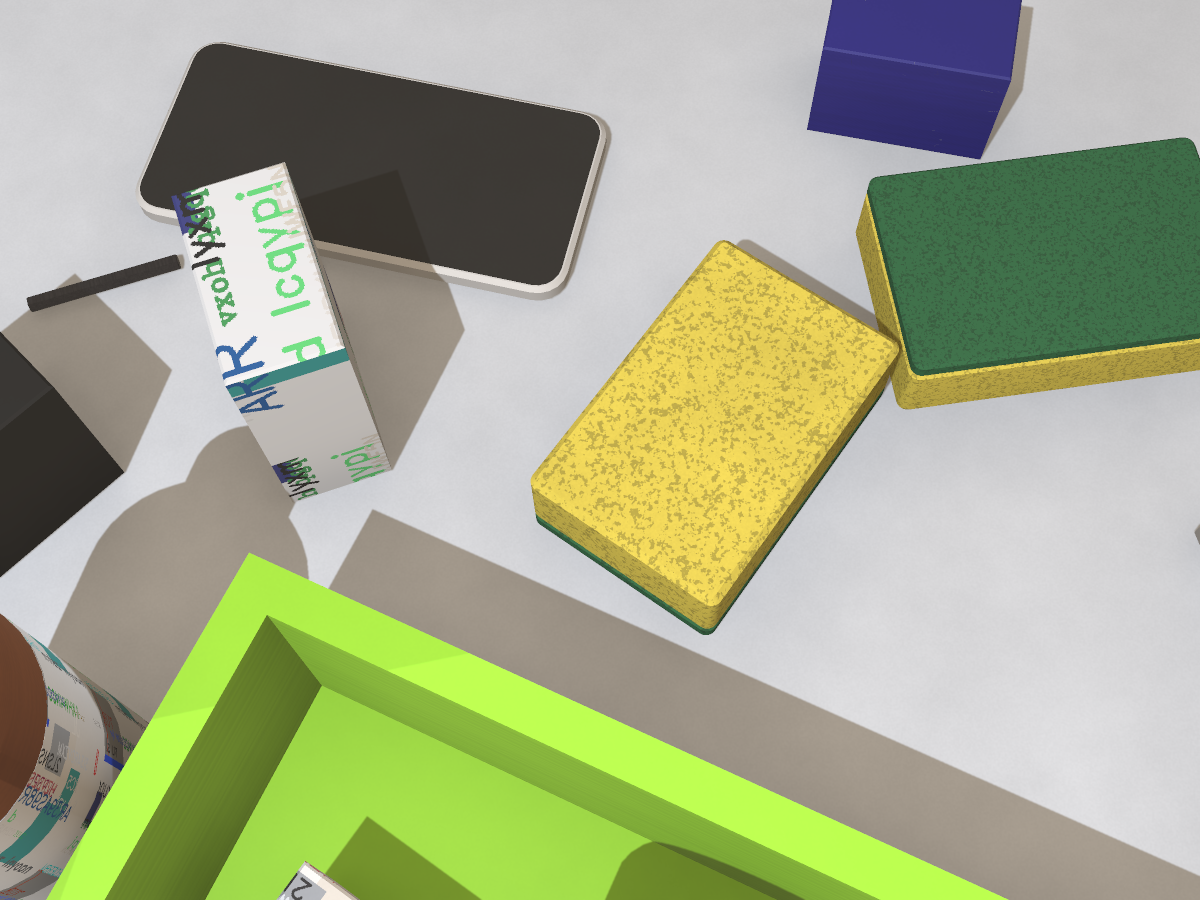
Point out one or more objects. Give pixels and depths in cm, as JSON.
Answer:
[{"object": "block", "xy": [916, 72], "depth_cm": 46.5}, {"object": "phone", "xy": [389, 165], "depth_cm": 49.2}]

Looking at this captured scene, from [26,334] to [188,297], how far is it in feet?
0.174

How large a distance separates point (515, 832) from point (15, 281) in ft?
0.806

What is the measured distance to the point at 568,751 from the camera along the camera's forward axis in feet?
1.144

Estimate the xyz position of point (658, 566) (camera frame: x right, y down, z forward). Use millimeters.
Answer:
(16, 32, 412)

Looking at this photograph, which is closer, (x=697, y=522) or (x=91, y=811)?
(x=91, y=811)

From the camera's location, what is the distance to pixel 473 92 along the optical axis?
503 mm

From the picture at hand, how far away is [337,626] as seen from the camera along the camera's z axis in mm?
361

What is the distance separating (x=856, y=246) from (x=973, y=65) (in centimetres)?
6.7

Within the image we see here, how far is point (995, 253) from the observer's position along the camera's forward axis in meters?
0.449

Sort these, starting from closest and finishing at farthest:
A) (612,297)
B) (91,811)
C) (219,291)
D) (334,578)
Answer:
1. (91,811)
2. (219,291)
3. (334,578)
4. (612,297)

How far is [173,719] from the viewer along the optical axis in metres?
0.353

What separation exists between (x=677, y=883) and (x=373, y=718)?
3.86 inches

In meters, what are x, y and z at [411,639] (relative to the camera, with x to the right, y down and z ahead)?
(-0.046, 0.046, 0.360)

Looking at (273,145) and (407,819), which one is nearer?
(407,819)

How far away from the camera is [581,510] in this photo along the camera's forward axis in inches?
16.44

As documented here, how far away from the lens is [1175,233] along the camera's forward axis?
0.451 m

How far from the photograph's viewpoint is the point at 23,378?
1.318 ft
